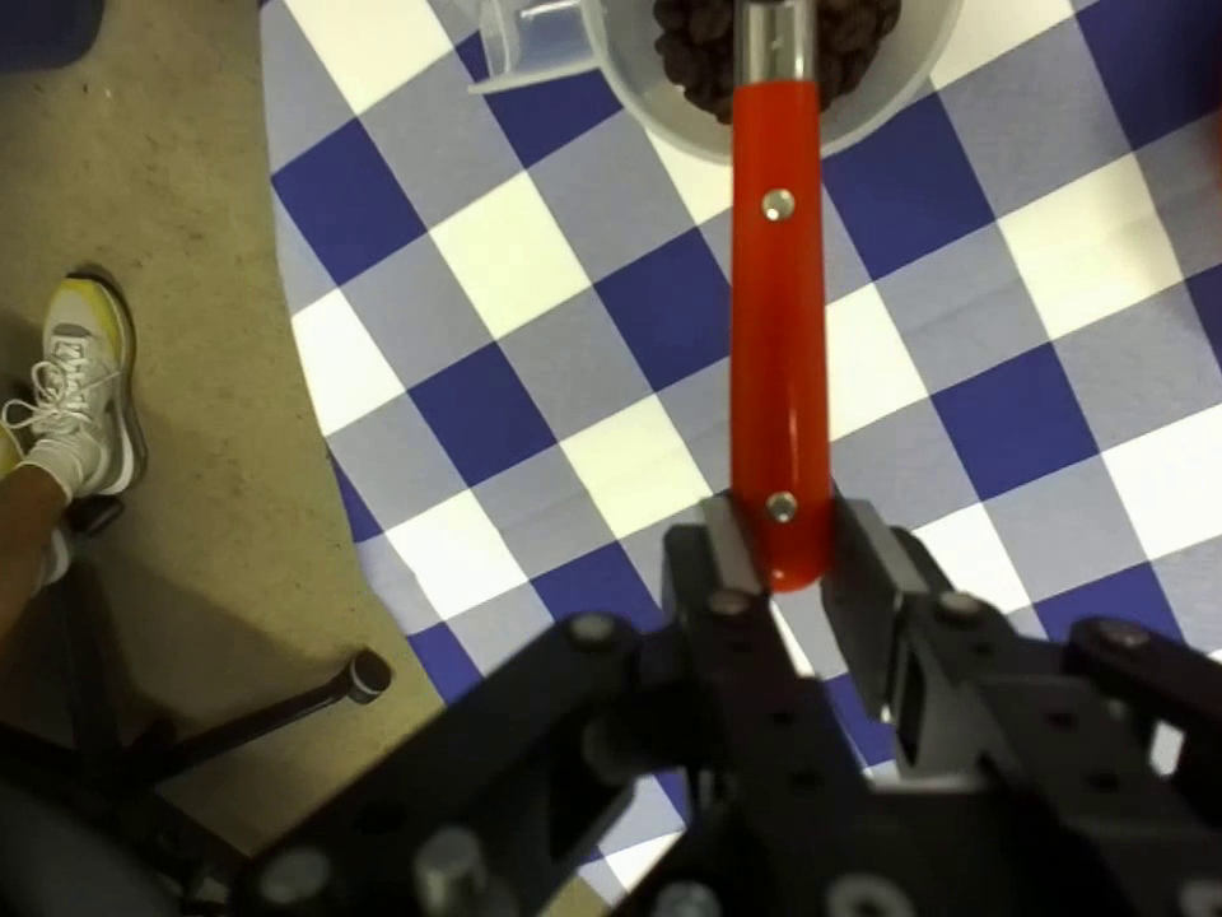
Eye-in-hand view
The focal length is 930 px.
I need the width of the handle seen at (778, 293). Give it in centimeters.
1.6 cm
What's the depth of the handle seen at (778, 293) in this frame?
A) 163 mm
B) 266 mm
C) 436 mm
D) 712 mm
A) 163 mm
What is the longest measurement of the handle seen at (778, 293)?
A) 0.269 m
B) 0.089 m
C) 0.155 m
B) 0.089 m
